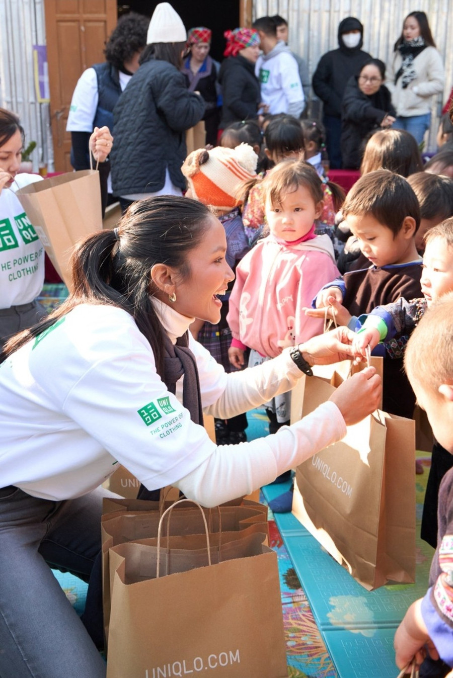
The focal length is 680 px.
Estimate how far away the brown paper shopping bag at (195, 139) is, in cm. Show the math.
Edges: (202, 120), (187, 154)
Actual size ≈ 24.9 cm
Size in the image = √((202 − 187)² + (154 − 120)²) = 37 px
Distance from the camera = focal length × actual size / size in the image = 680 × 24.9 / 37 = 457.6 cm
